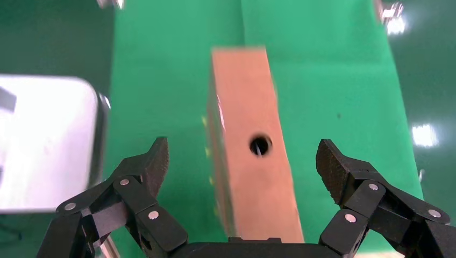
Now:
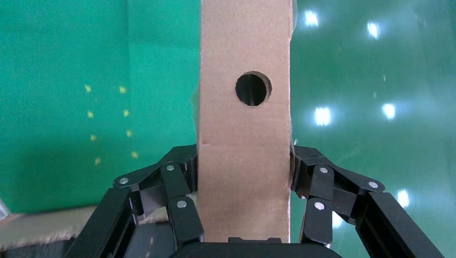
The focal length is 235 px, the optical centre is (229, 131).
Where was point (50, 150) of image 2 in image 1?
[168, 193]
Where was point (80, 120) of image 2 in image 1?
[199, 158]
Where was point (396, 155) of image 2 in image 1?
out of view
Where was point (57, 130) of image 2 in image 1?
[176, 171]
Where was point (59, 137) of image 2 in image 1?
[178, 179]
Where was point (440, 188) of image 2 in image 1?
out of view
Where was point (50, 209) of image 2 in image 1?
out of view
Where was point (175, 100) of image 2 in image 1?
[306, 130]
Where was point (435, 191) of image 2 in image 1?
out of view
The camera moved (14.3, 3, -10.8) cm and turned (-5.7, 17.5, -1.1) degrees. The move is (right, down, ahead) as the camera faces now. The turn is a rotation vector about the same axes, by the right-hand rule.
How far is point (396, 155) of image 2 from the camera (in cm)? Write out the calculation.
Match in image 1: out of view, so can't triangulate
Depth by eye ≈ 78.8 cm
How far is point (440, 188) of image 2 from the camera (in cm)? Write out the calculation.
Match in image 1: out of view, so can't triangulate
Depth by eye ≈ 83.8 cm
